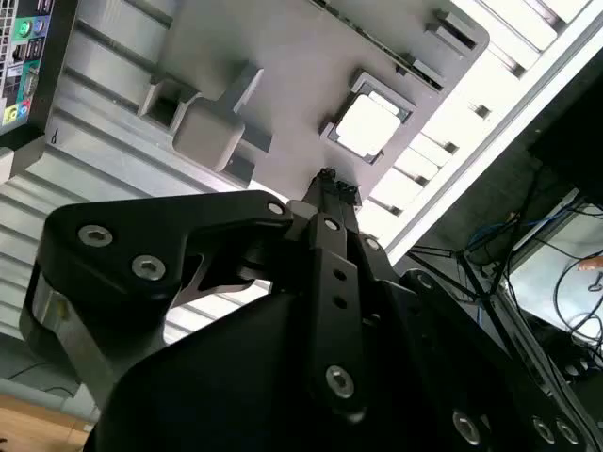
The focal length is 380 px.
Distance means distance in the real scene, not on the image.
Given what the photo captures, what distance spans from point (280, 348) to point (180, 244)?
32 millimetres

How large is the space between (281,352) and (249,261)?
0.144 ft

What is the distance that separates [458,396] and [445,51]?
0.289 m

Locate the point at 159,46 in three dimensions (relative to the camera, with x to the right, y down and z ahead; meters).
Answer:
(-0.113, -0.144, 0.300)

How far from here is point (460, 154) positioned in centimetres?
34.6

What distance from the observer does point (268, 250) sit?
0.113m

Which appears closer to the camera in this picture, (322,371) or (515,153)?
(322,371)

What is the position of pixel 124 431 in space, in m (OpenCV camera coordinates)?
(-0.024, 0.028, 0.050)

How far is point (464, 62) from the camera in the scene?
295 mm

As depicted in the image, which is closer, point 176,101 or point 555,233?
point 176,101

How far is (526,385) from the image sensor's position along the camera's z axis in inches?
3.54

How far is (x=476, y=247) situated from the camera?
1.318 metres

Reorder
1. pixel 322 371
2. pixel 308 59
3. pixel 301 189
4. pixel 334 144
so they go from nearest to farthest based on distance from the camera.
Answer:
pixel 322 371 → pixel 308 59 → pixel 334 144 → pixel 301 189

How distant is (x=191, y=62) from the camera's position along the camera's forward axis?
30.1 cm

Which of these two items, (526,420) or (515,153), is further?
(515,153)

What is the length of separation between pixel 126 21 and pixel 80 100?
83mm

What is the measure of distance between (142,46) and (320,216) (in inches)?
10.36

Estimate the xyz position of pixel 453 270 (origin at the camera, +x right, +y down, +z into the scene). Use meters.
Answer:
(0.573, 0.173, 1.389)

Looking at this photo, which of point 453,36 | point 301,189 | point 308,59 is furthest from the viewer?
point 301,189

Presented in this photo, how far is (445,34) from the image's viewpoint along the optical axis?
0.264 meters

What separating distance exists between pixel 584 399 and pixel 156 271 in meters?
2.184

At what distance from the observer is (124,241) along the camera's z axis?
0.077 metres

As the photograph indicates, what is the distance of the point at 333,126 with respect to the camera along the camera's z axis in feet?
1.032
